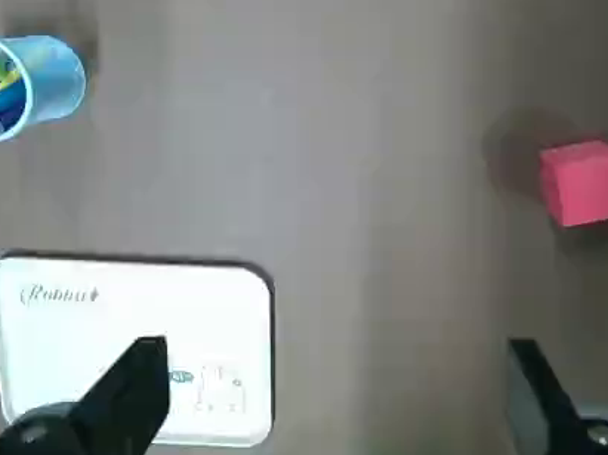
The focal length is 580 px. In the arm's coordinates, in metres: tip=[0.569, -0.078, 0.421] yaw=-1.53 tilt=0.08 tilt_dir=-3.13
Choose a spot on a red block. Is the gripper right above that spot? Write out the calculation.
Red block: at (583, 176)
Where the gripper would land: (370, 123)
Gap right in the picture ~ 0.193 m
Gap up in the picture ~ -0.040 m
Picture right, in the arm's axes = (cos(yaw), sin(yaw)) = (cos(-1.53), sin(-1.53)) = (0.041, -0.999)
Picture up, in the arm's axes = (-sin(yaw), cos(yaw)) = (0.999, 0.041)
Move = gap right * picture right + gap up * picture up = 0.193 * (0.041, -0.999) + (-0.040) * (0.999, 0.041) = (-0.032, -0.194) m
Goal = tip + move = (0.569, -0.078) + (-0.032, -0.194) = (0.537, -0.272) m
Length of the move = sqrt((-0.032)**2 + (-0.194)**2) = 0.197 m
Lined up (within 0.02 m)? 0.197 >= 0.02, so no
